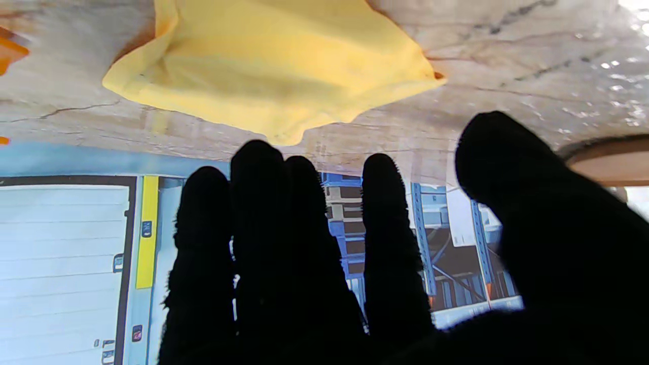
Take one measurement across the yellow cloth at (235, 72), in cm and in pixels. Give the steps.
True size ≈ 18.2 cm
Endpoints: (108, 72), (435, 72)
Size in pixels = 435 - 108 = 327 px
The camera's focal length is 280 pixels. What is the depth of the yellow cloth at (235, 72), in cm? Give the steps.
Distance from the camera = focal length · true size / size in pixels = 280 · 18.2 / 327 = 15.6 cm
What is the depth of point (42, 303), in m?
0.302
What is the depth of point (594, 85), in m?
0.151
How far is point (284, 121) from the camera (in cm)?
22.1
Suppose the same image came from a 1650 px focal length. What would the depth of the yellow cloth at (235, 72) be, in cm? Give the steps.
Distance from the camera = focal length · true size / size in pixels = 1650 · 18.2 / 327 = 91.8 cm
